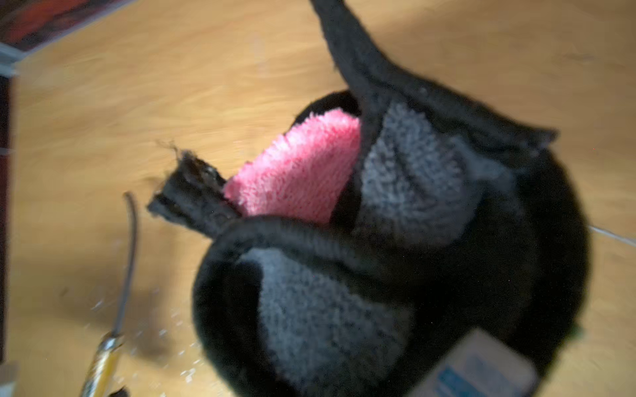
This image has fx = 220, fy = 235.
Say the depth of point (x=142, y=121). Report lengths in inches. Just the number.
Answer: 13.6
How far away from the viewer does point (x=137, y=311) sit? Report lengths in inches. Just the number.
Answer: 13.0
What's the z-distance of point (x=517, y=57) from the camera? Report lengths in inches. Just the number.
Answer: 7.1
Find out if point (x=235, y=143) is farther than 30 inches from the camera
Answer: no
